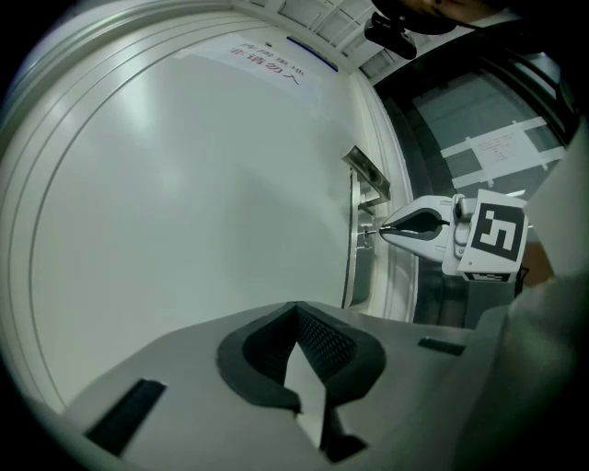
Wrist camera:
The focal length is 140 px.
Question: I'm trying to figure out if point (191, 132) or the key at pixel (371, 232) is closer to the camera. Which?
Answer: Point (191, 132)

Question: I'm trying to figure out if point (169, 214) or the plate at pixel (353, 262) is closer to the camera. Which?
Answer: Point (169, 214)

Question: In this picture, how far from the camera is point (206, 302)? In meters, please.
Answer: 0.110 meters

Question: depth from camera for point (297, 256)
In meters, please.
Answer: 0.170 meters

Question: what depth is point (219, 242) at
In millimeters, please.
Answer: 125 millimeters

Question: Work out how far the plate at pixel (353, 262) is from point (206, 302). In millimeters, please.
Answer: 209 millimeters

